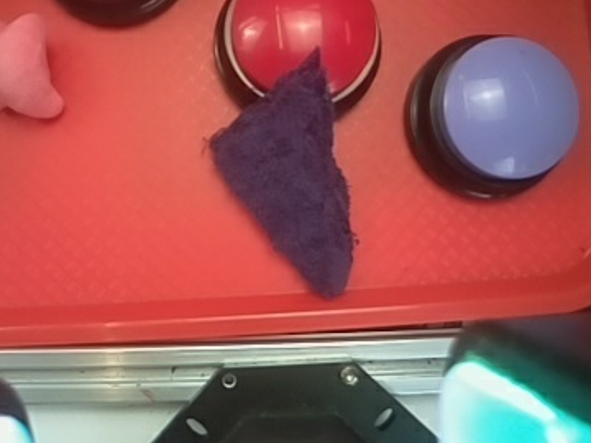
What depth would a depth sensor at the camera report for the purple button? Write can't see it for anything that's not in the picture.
0.271 meters

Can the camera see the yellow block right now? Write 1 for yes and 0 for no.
0

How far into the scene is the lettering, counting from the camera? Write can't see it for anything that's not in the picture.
can't see it

